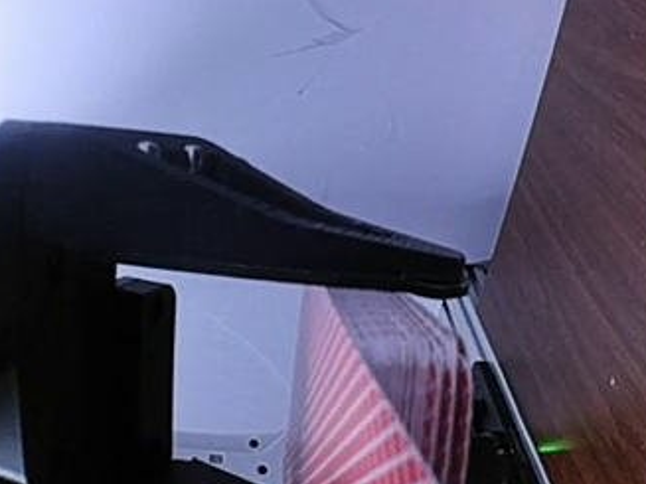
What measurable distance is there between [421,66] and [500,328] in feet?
0.721

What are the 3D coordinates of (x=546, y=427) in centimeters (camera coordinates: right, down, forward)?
(15.0, 12.9, 43.0)

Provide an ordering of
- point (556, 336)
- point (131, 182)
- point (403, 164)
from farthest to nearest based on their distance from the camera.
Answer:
point (403, 164) > point (556, 336) > point (131, 182)

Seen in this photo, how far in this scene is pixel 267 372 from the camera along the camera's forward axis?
2.181 feet

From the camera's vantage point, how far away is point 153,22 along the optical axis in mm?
495

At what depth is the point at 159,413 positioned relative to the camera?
0.574 feet

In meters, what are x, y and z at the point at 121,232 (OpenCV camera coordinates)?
(-0.035, -0.001, 0.113)

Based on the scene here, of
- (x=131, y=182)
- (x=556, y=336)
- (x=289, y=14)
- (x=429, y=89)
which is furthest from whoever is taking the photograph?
(x=429, y=89)

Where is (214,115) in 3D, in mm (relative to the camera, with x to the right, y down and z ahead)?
(-90, -102, 537)

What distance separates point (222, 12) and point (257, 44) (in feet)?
0.124

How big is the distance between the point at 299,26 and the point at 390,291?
42.3 cm

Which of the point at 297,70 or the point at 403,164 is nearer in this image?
the point at 297,70

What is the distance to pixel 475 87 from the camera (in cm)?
52.7

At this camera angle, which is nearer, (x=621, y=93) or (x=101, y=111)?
(x=621, y=93)

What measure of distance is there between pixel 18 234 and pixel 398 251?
6.9cm

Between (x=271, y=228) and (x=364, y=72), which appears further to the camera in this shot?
(x=364, y=72)

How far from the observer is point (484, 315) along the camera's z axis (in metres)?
0.558

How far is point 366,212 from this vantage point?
591 millimetres

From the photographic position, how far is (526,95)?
0.530 m

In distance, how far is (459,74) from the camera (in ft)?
1.707

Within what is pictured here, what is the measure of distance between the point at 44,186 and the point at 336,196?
1.556ft

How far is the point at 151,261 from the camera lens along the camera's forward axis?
114mm

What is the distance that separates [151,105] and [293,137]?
0.121 meters
